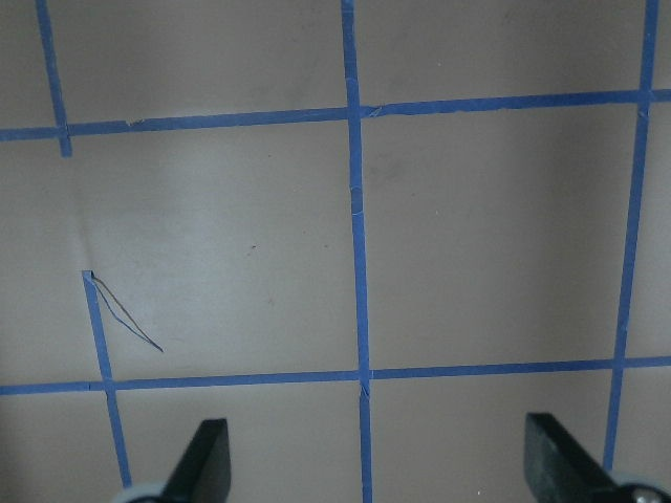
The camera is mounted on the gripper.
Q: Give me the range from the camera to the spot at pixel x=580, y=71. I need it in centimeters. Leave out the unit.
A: 39.5
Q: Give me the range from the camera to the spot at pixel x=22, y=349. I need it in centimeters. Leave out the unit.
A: 46.3
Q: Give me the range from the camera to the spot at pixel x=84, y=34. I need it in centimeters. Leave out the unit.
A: 39.4
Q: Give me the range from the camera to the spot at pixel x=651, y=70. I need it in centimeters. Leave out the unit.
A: 39.4
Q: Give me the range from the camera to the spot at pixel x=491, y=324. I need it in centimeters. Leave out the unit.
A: 45.1
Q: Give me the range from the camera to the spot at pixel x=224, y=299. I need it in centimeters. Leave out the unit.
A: 44.8
